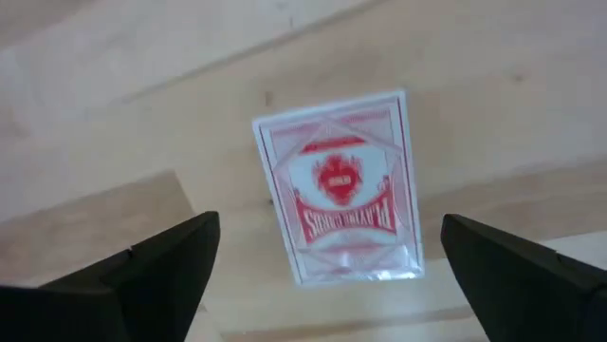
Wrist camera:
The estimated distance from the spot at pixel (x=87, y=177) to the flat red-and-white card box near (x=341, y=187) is 15 centimetres.
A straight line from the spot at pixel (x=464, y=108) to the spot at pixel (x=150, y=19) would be 15 centimetres long.
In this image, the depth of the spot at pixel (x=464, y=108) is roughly 14 centimetres.
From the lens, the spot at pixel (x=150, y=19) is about 14 centimetres away.
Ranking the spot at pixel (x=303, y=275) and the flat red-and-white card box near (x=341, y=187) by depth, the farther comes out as the spot at pixel (x=303, y=275).
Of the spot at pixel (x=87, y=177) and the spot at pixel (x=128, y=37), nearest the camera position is the spot at pixel (x=128, y=37).
